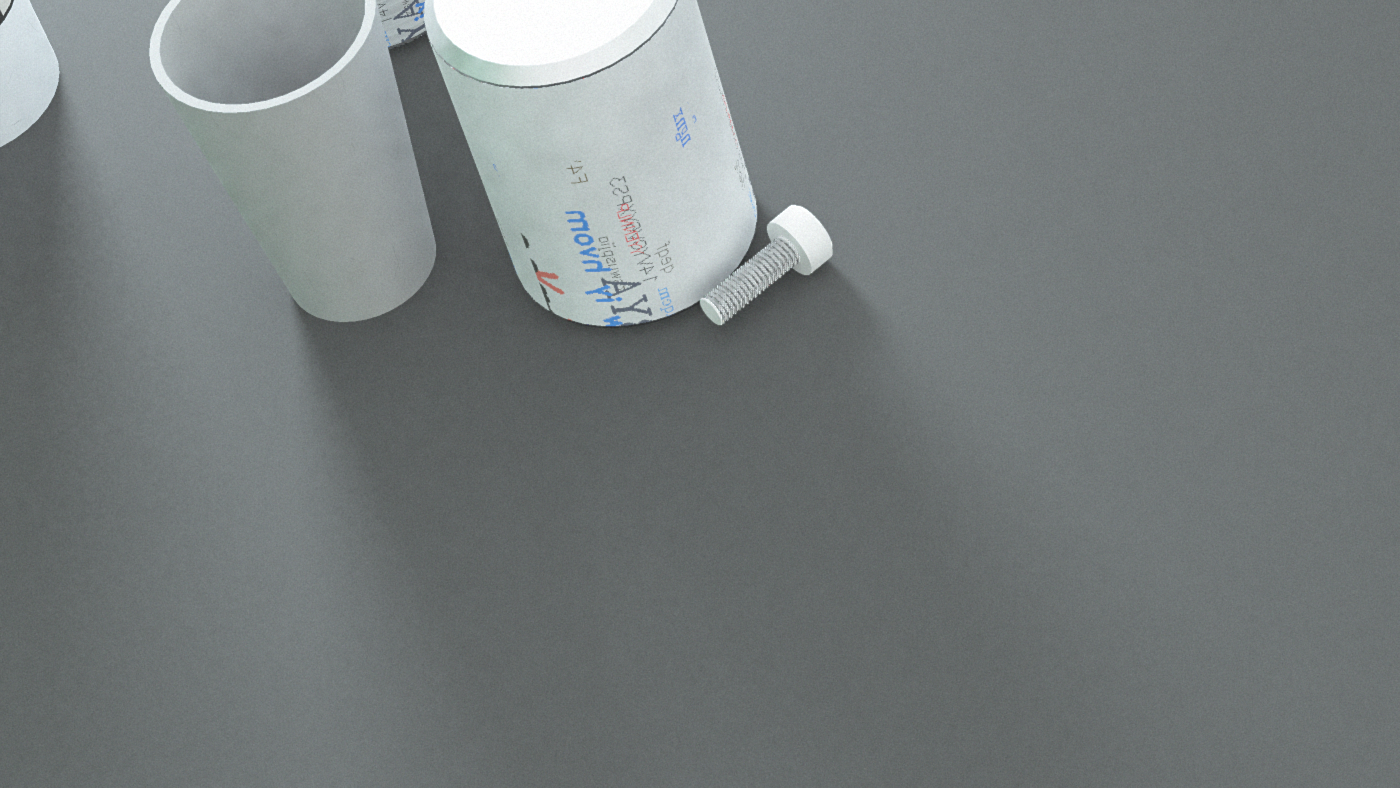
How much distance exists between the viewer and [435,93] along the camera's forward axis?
3.860 ft

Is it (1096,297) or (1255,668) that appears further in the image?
(1096,297)

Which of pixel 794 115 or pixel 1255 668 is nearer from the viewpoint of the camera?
pixel 1255 668

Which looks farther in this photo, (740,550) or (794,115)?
(794,115)

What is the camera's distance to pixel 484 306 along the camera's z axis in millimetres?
1114

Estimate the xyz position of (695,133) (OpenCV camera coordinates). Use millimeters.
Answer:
(-1, -73, 1053)

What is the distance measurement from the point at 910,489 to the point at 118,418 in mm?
245

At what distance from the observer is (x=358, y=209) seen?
1.083 meters

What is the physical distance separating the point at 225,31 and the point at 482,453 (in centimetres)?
14.4

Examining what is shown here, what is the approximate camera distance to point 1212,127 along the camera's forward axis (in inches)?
43.24

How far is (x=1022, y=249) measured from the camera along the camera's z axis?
1084 mm

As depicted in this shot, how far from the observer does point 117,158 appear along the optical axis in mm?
1188

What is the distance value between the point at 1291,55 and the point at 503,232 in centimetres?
23.8

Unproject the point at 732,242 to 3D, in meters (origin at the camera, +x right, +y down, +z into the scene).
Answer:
(0.009, -0.044, 1.089)

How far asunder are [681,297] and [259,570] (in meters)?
0.144

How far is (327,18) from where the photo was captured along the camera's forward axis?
3.586ft

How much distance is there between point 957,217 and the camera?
109.7 centimetres
